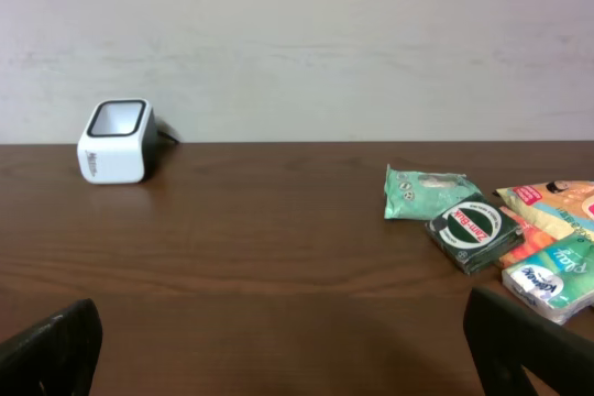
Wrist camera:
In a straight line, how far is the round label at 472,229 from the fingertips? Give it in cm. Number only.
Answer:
32.0
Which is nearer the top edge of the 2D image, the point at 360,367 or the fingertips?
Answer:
the fingertips
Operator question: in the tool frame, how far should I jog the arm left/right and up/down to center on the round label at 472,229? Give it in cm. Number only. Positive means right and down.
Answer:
19.3, 10.3
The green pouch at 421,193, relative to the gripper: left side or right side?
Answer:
right
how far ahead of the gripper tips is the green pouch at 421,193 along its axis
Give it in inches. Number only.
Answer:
12.0
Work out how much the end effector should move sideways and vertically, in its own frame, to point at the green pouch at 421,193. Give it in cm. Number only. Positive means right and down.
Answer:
16.7, 9.6
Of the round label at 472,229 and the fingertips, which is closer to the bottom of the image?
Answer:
the fingertips
